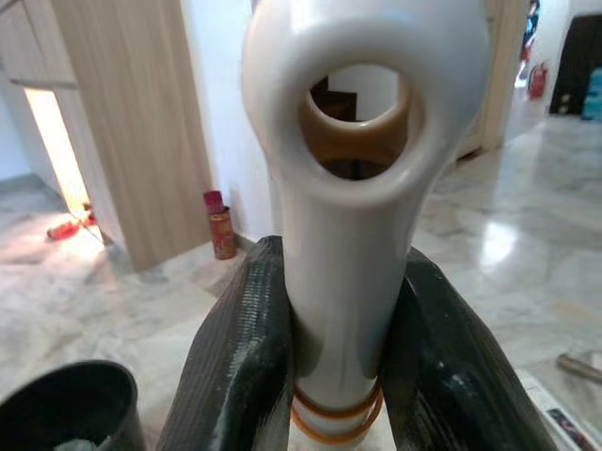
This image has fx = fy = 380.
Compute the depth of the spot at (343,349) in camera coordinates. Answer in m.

0.069 meters.

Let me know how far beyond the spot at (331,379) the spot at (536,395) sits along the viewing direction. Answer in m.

0.828 meters.

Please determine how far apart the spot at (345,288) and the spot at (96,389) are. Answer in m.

0.971 meters.

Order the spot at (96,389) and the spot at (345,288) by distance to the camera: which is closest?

The spot at (345,288).

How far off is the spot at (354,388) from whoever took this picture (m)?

0.078 meters.

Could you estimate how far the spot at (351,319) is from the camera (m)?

0.064 meters.

